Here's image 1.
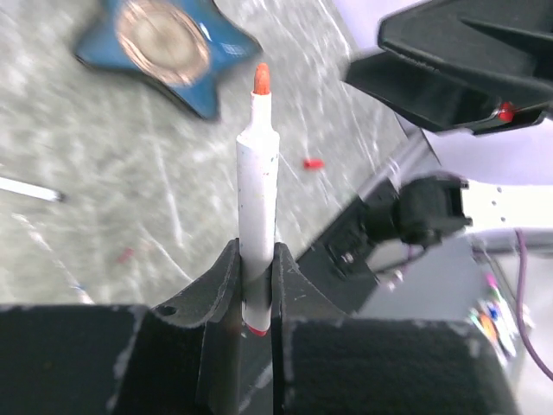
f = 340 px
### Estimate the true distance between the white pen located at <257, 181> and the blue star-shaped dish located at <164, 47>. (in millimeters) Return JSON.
{"estimate_mm": 354}

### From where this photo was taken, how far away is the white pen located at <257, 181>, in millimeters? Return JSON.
{"estimate_mm": 101}

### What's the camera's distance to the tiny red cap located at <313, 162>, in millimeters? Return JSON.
{"estimate_mm": 492}

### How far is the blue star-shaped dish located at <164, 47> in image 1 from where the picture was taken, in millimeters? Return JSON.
{"estimate_mm": 383}

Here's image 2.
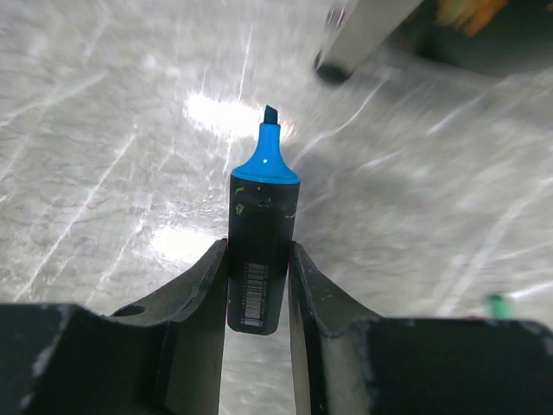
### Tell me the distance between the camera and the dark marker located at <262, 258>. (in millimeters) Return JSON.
{"estimate_mm": 138}

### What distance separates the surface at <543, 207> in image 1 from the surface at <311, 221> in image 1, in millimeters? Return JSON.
{"estimate_mm": 279}

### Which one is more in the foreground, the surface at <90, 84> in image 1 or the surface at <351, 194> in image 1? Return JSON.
{"estimate": "surface at <90, 84> in image 1"}

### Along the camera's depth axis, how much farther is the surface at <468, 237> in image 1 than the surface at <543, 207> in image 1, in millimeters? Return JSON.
{"estimate_mm": 335}

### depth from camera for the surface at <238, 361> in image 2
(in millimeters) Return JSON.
{"estimate_mm": 235}

